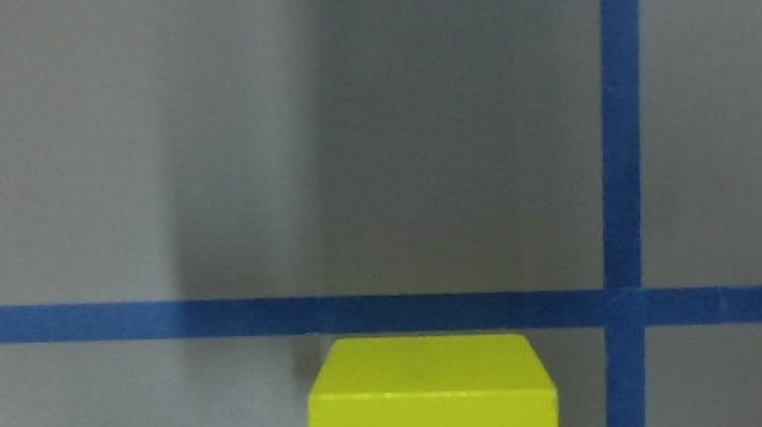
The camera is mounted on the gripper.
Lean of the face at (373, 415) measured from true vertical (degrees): 89
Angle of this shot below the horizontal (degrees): 85
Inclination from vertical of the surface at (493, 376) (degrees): 0
